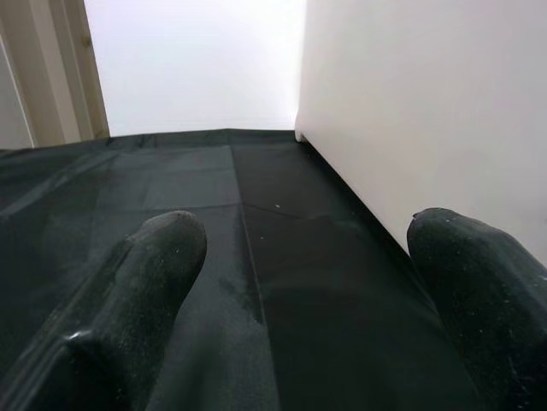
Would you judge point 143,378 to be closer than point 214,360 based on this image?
Yes

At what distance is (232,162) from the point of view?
447 millimetres

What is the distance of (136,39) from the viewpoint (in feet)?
1.664

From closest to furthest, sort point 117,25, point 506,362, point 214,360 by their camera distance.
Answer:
point 506,362
point 214,360
point 117,25

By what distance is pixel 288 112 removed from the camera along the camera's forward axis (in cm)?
57.5

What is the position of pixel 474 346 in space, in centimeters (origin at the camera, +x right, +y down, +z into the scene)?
(4.1, 2.9, 7.1)

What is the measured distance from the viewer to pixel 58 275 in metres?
0.228

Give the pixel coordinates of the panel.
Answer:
(428, 111)

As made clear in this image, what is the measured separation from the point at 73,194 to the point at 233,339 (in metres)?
0.259

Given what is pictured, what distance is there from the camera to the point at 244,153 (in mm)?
480

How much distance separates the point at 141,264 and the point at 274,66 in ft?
1.742

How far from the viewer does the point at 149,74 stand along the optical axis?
528 mm

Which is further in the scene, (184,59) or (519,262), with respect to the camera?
(184,59)

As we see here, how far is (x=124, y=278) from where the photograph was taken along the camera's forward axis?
64 mm

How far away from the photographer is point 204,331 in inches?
7.24

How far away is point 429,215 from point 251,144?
0.444m

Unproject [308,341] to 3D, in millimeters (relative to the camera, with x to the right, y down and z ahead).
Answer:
(17, 72, 183)
